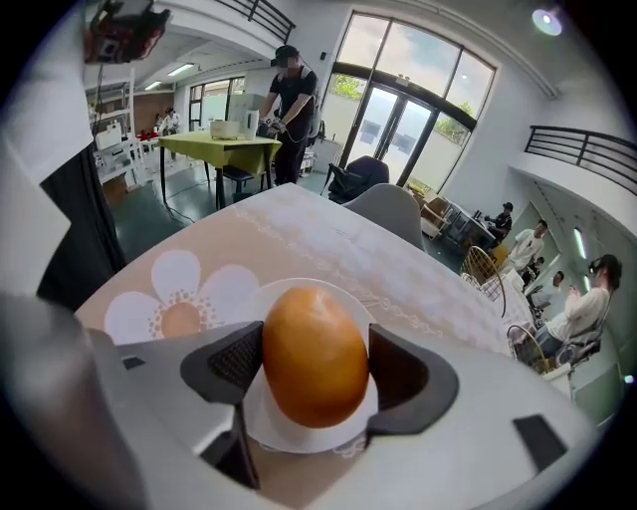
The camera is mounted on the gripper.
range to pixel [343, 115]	284 centimetres
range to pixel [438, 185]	300 centimetres
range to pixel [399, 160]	306 centimetres
